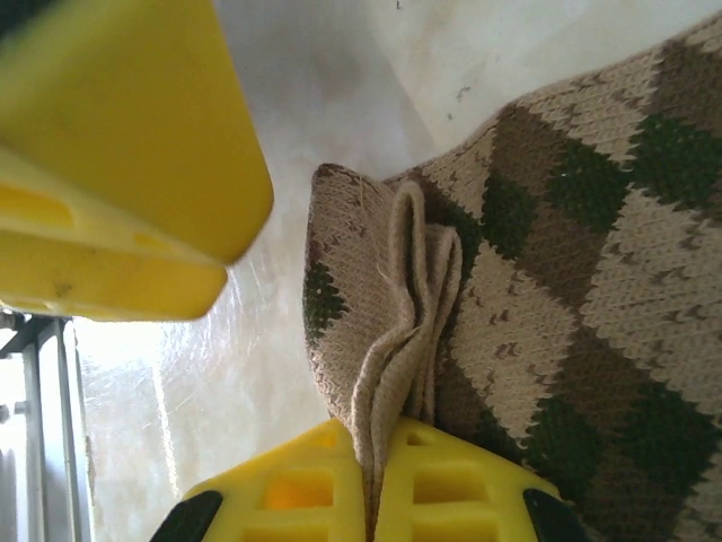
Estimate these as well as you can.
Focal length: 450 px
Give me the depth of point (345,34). approximately 12.8 centimeters
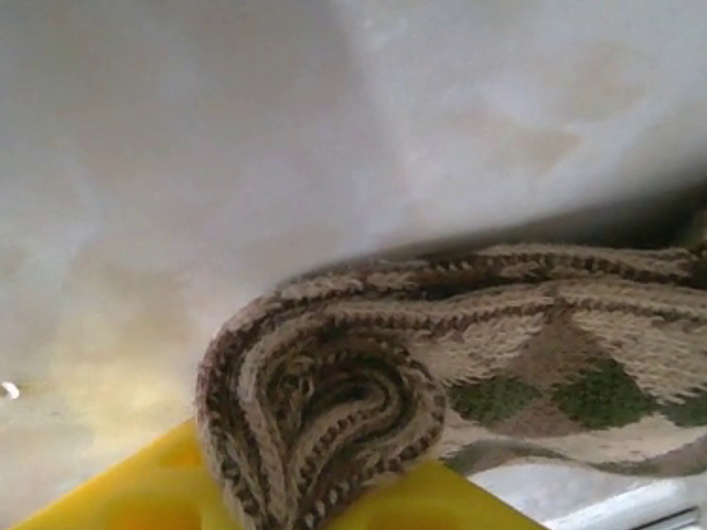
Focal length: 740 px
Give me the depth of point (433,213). approximately 7.8 centimeters
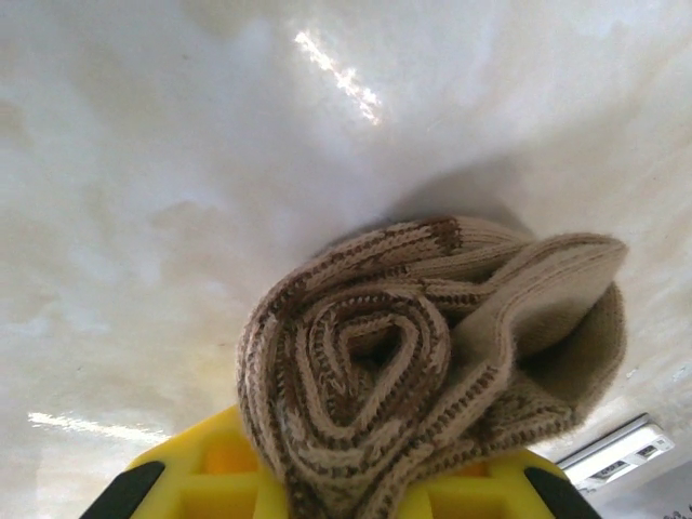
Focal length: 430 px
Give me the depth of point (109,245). approximately 6.6 centimeters
